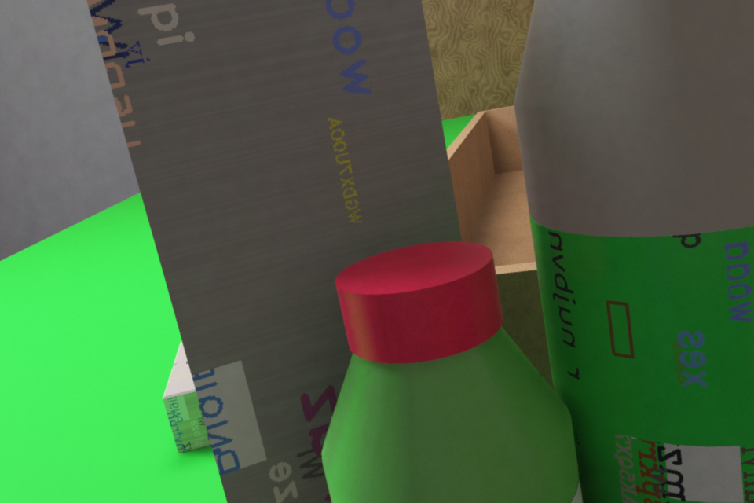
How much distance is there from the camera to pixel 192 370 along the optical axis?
0.155 meters

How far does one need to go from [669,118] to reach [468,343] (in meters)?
0.049

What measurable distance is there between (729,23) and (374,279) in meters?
0.071

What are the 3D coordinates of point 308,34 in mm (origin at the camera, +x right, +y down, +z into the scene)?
(-14, -45, 151)

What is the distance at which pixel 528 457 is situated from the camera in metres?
0.125

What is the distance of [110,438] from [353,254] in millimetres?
248

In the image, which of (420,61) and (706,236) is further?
(420,61)

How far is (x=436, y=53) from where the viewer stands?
155.8 cm

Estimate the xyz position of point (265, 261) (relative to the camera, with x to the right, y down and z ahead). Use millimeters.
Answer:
(-24, 2, 156)

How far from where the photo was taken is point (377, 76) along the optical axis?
157 mm

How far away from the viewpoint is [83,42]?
2.885m

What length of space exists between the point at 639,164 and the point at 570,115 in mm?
14

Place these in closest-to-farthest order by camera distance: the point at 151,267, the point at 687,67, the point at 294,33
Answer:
the point at 687,67 → the point at 294,33 → the point at 151,267

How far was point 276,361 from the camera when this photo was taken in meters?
0.161

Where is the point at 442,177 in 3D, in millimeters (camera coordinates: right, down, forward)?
(15, -17, 166)

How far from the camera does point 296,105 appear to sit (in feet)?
0.500

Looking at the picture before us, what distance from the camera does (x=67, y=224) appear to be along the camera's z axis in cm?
314.2

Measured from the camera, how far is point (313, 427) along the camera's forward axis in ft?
0.548

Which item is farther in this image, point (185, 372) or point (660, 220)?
point (185, 372)

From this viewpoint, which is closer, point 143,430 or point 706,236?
point 706,236

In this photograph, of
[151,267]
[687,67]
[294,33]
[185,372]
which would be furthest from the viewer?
[151,267]

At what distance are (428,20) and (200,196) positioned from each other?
1479 mm

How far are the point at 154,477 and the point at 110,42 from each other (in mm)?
224
